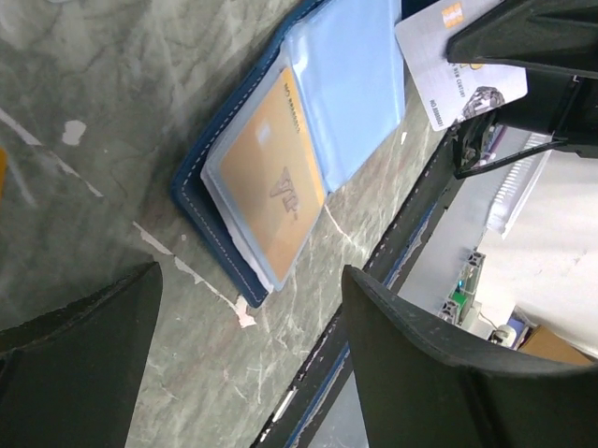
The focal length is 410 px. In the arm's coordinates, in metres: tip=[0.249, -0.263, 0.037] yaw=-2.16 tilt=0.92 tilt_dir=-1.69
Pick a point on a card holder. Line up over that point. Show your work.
Card holder: at (332, 46)
Where the gripper would land: (221, 258)
Error right in the image ≈ 0.070 m
Error up in the image ≈ 0.071 m
Image right, in the arm's axes = (cos(yaw), sin(yaw)) = (cos(-2.16), sin(-2.16)) = (-0.556, -0.831)
Image up, in the arm's axes = (-sin(yaw), cos(yaw)) = (0.831, -0.556)
Move = error right × image right + error up × image up = 0.070 × (-0.556, -0.831) + 0.071 × (0.831, -0.556) = (0.020, -0.098) m
Goal = tip + move = (0.249, -0.263) + (0.020, -0.098) = (0.269, -0.361) m
Distance to move = √(0.020² + (-0.098)²) = 0.100 m
Already lined up (within 0.02 m)? 0.100 ≥ 0.02, so no
